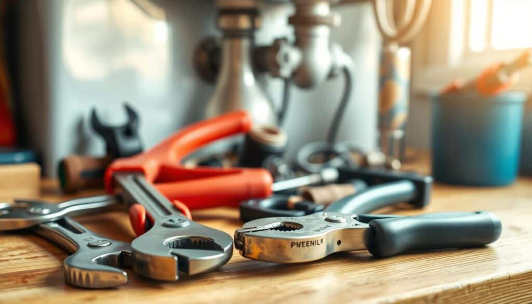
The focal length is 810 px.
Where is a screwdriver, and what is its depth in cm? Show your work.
Location: (307, 180)
Edges: (271, 188), (338, 173)
Size in pixels = √((338 − 271)² + (188 − 173)²) = 69 px
Real size ≈ 7.1 cm
Depth = focal length × real size / size in pixels = 810 × 7.1 / 69 = 83.3 cm
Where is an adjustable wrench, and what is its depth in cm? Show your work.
Location: (171, 236)
Edges: (113, 175), (210, 269)
Size in pixels = √((210 − 113)² + (269 − 175)²) = 135 px
Real size ≈ 9.8 cm
Depth = focal length × real size / size in pixels = 810 × 9.8 / 135 = 58.8 cm
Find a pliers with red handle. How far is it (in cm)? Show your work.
Location: (196, 177)
Edges: (105, 184), (267, 171)
Size in pixels = √((267 − 105)² + (184 − 171)²) = 163 px
Real size ≈ 15.5 cm
Depth = focal length × real size / size in pixels = 810 × 15.5 / 163 = 77.0 cm
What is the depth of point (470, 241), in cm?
63.6
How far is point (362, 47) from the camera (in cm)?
111.3
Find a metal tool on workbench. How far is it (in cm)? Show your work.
Location: (364, 229)
Edges: (235, 237), (499, 220)
Size in pixels = √((499 − 235)² + (237 − 220)²) = 265 px
Real size ≈ 19.9 cm
Depth = focal length × real size / size in pixels = 810 × 19.9 / 265 = 60.8 cm
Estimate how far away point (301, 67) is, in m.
0.944
